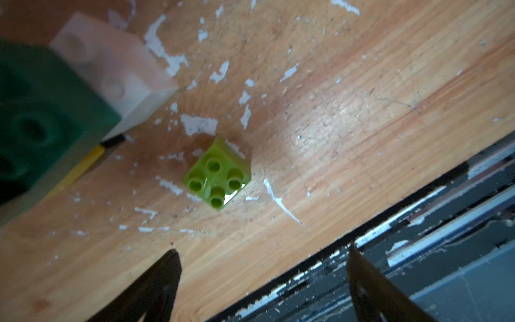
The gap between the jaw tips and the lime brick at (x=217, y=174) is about 5 centimeters.
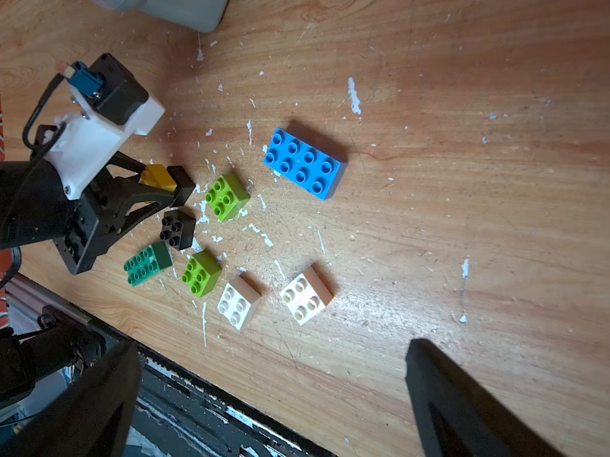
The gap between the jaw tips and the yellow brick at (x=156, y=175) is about 26 centimeters.
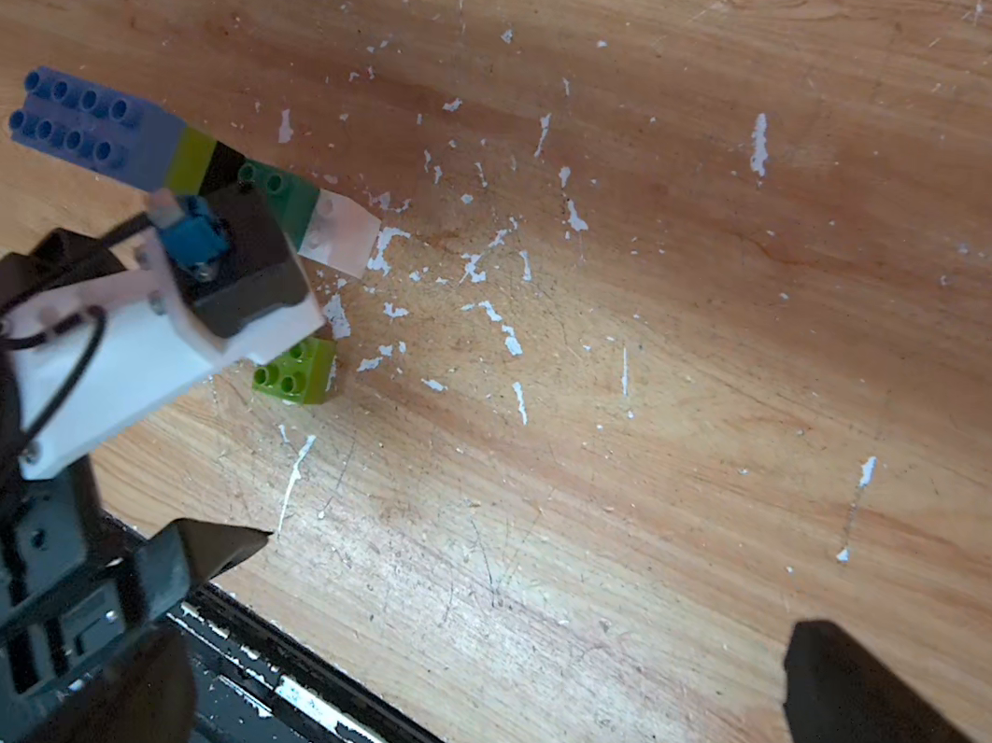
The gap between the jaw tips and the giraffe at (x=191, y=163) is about 24 centimeters.
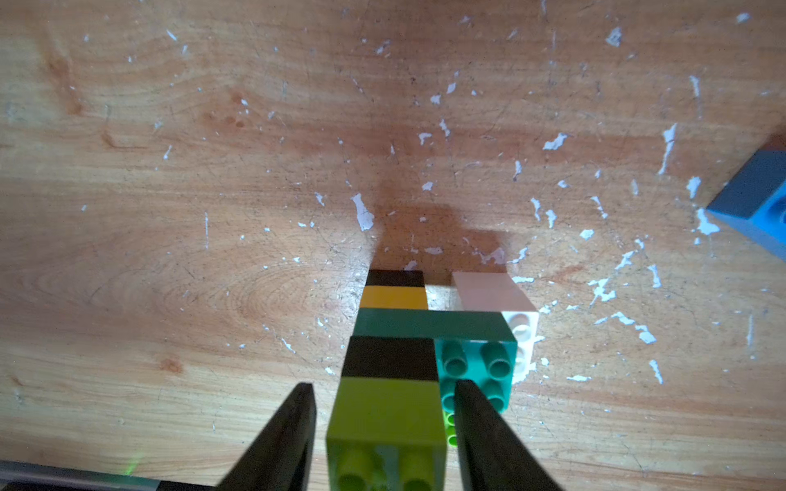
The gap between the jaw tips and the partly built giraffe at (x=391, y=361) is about 1 centimeter.
